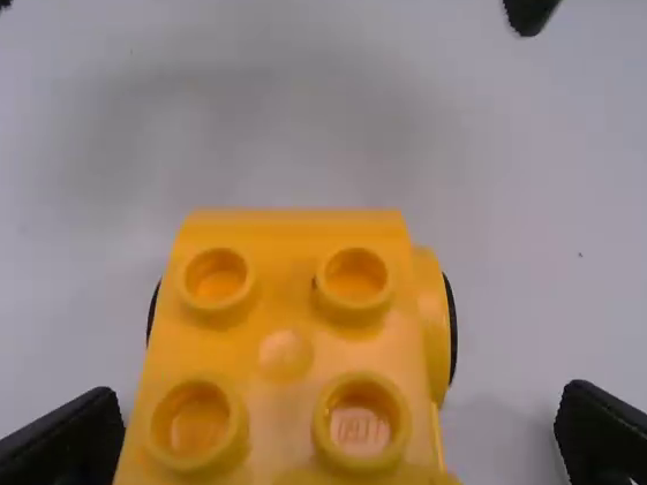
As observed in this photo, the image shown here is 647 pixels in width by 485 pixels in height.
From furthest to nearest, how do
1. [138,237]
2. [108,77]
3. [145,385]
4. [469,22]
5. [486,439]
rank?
[469,22]
[108,77]
[138,237]
[486,439]
[145,385]

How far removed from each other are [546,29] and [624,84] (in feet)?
0.14

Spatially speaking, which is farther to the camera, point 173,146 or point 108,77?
point 108,77

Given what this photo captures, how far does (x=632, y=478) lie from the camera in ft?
0.23

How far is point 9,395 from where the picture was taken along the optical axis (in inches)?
4.08

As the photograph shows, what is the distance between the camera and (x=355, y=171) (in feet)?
0.47

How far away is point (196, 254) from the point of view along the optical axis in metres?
0.08

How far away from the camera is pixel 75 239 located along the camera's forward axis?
128mm

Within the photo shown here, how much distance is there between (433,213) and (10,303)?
117mm

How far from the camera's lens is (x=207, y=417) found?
6.6cm

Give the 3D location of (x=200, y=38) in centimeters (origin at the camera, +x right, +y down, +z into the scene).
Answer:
(-5.0, -8.3, 18.6)

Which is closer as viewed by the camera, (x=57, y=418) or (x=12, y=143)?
(x=57, y=418)

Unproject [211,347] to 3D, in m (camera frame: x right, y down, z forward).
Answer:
(-0.018, 0.017, 0.071)

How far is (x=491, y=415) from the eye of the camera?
0.10m

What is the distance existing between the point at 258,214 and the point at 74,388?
0.201ft

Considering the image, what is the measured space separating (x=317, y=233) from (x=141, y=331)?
0.190 feet

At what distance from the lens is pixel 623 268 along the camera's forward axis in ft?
0.41

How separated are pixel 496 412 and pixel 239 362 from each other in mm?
65

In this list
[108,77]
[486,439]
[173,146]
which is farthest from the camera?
[108,77]

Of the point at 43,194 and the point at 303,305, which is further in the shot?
the point at 43,194

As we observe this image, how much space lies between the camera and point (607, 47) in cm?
18.7

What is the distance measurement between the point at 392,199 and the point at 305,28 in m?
0.10

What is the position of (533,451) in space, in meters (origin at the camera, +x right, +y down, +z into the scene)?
(0.047, 0.046, 0.097)
